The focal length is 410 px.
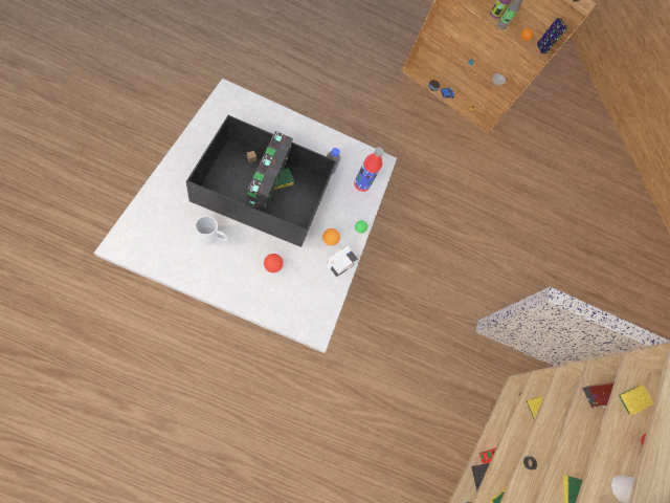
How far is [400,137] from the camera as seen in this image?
281.3 centimetres

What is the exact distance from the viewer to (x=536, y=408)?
198.0 centimetres

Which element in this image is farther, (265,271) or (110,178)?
(110,178)

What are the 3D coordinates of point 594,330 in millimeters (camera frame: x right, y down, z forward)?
(1197, 365, 1877)

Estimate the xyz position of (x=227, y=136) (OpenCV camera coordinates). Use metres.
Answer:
(-0.384, -0.410, 1.454)

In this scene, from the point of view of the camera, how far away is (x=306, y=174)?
1.493m

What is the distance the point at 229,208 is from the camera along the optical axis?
1294 millimetres

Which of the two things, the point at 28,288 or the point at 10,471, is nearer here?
the point at 10,471

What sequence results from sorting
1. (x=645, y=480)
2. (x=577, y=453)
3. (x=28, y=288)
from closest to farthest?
1. (x=645, y=480)
2. (x=577, y=453)
3. (x=28, y=288)

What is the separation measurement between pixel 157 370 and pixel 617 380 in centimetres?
191.6

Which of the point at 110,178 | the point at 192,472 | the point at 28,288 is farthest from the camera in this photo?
the point at 110,178

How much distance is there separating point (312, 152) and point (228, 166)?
0.989 ft

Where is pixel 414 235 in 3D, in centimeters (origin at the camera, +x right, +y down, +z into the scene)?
(48.8, -10.0, 251.1)

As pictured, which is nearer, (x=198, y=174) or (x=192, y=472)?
(x=198, y=174)

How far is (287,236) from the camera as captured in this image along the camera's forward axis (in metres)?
1.335

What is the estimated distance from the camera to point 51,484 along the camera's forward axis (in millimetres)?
1625

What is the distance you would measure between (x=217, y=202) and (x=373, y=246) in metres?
1.277

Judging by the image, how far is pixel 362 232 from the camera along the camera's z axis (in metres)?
1.422

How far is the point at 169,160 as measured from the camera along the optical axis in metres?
1.389

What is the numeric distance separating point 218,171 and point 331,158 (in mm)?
396

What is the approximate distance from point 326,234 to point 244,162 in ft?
1.317

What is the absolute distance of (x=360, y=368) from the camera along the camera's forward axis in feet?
6.892

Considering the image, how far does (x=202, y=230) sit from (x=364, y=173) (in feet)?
1.913
